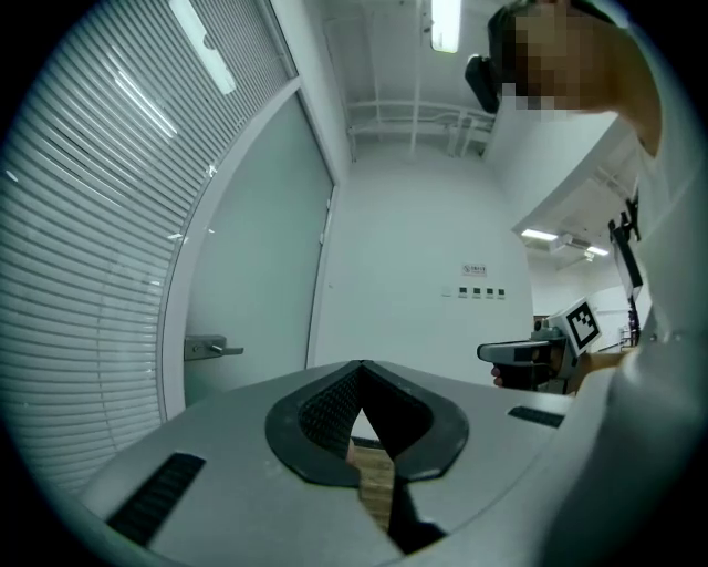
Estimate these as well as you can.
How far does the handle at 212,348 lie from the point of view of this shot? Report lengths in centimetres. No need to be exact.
40 centimetres
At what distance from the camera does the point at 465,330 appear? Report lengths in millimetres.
1181 millimetres
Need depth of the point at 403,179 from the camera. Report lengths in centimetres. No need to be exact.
161 centimetres
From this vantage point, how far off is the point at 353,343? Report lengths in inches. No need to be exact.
51 inches
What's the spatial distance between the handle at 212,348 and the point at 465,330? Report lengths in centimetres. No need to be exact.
154 centimetres
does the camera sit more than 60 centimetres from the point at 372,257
yep
